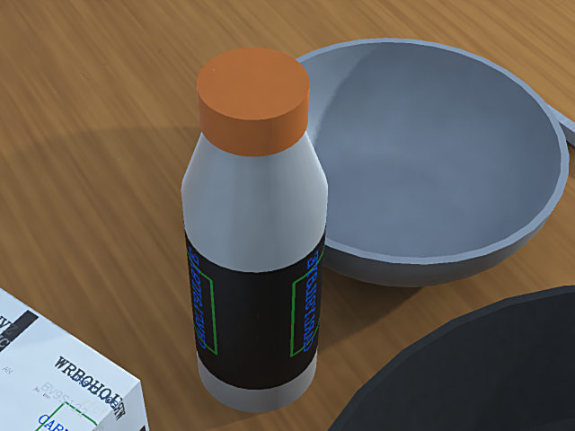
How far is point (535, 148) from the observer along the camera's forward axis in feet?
1.264

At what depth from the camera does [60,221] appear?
394mm

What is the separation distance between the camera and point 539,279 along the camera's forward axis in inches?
14.84

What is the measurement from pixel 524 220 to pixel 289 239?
0.135 metres

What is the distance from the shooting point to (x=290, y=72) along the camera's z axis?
10.04 inches

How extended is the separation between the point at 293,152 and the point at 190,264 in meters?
0.057

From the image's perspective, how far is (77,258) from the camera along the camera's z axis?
0.381 metres

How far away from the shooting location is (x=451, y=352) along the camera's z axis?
0.306 m

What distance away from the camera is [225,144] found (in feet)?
0.822

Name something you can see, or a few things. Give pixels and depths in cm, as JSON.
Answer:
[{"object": "bowl", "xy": [429, 160], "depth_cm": 41.5}]

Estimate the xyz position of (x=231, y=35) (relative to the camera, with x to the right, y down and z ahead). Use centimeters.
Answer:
(-2.8, -9.1, 48.1)

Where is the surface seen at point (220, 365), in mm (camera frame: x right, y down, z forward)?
(-22, 50, 318)

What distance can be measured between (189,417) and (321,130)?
14.3 centimetres

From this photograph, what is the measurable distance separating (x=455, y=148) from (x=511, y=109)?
0.100 feet

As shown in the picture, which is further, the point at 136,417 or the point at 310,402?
the point at 310,402

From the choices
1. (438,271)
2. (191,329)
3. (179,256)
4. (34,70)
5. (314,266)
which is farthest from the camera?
(34,70)

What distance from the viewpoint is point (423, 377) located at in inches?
11.90

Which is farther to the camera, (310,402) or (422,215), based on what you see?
(422,215)
